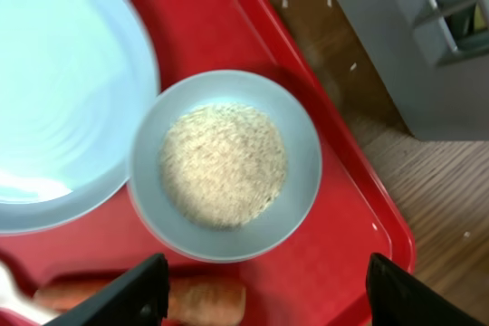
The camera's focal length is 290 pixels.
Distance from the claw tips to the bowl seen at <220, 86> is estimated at 13.3 cm.
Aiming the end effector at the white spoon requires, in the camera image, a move down.
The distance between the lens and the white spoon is 19.9 cm.
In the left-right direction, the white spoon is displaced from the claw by 18.3 cm to the left.
